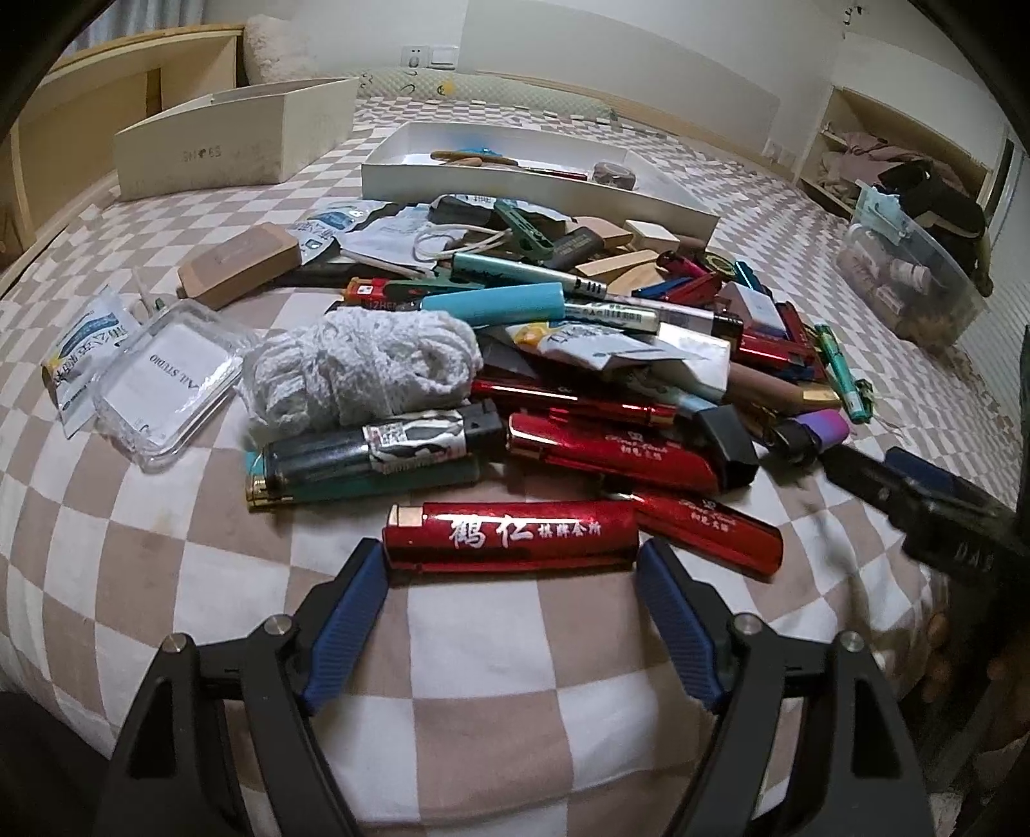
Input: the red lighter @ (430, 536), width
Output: 0.021 metres.
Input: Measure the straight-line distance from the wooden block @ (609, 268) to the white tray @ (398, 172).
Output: 0.173 metres.
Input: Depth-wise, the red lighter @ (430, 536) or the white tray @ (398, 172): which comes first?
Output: The red lighter.
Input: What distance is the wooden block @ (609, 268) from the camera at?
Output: 0.231 metres.
